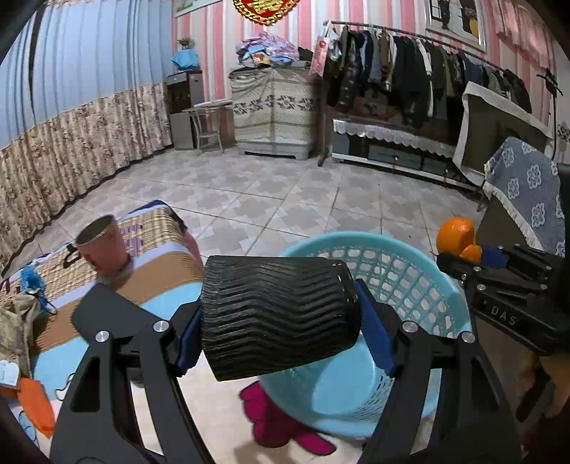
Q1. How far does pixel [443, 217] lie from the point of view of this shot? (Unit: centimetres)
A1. 123.0 centimetres

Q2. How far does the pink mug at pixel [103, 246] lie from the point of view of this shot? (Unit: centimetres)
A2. 22.0 centimetres

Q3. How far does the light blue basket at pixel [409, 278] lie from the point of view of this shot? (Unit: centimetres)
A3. 27.4 centimetres

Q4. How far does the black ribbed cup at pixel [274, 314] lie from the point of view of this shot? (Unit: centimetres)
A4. 8.8 centimetres

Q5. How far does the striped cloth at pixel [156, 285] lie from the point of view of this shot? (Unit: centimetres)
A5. 24.1 centimetres

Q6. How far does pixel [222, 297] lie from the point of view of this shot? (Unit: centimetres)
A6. 8.9 centimetres

